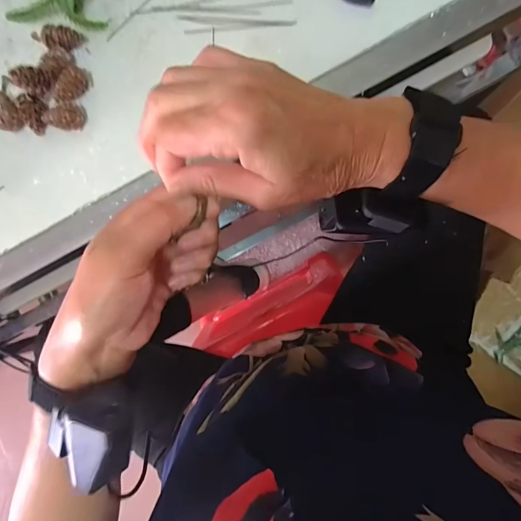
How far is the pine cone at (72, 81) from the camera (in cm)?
34.0
